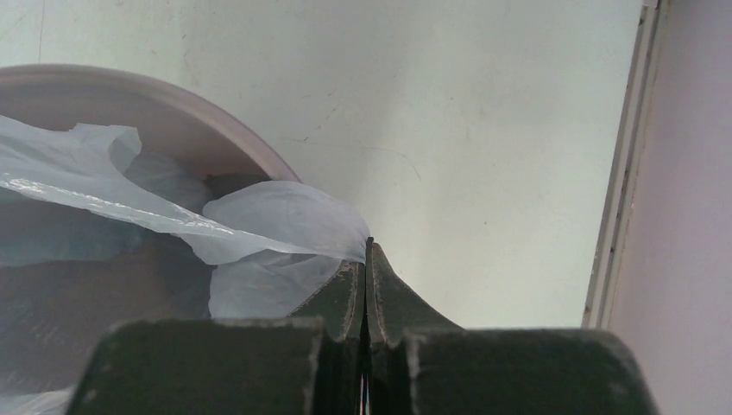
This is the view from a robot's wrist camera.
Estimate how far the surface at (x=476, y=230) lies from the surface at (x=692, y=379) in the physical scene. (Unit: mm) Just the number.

261

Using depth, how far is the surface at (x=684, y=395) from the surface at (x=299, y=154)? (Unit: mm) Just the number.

483

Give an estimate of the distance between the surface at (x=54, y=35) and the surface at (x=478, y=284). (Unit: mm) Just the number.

552

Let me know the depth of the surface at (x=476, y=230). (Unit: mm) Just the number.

441

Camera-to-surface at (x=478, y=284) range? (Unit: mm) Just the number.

443

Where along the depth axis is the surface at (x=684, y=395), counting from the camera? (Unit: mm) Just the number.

384

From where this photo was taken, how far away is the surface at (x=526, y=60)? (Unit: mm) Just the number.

439

